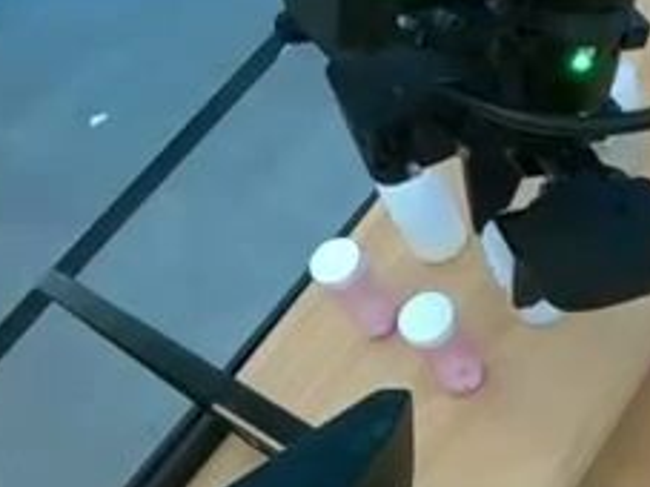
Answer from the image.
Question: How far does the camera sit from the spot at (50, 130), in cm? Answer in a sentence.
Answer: From where the picture was taken, the spot at (50, 130) is about 244.1 cm away.

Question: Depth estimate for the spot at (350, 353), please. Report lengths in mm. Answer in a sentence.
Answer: Relative to the camera, the spot at (350, 353) sits at a depth of 509 mm.

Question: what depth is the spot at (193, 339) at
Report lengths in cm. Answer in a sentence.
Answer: The spot at (193, 339) has a depth from the camera of 184.7 cm.

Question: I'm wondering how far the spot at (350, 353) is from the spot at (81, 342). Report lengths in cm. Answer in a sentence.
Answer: The segment joining the spot at (81, 342) and the spot at (350, 353) has a length of 154.6 cm.

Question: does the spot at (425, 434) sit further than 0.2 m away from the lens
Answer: yes

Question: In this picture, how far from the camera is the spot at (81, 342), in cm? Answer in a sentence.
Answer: The estimated depth of the spot at (81, 342) from the camera is 197.0 cm.

